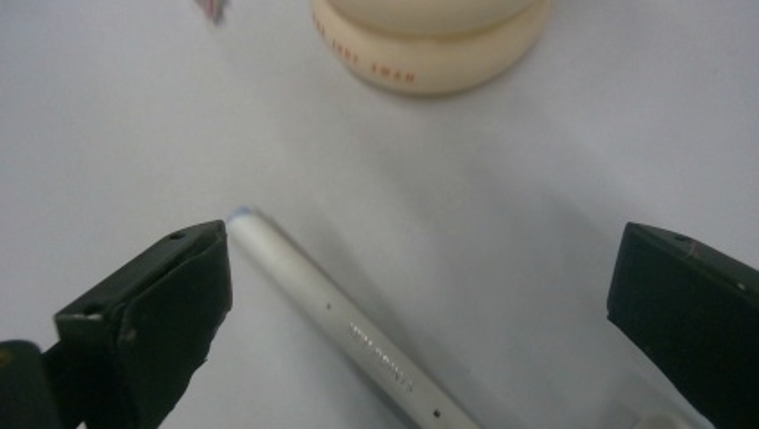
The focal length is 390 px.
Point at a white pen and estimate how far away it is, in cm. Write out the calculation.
Pixel: (401, 379)
Edges: (334, 340), (361, 313)
Size in pixels = √((361 - 334)² + (340 - 313)²) = 38 px
Physical size ≈ 1.3 cm
Depth = focal length · physical size / size in pixels = 390 · 1.3 / 38 = 13.3 cm
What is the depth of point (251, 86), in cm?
17.8
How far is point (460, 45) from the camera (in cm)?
13.5
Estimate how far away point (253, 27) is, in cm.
19.0
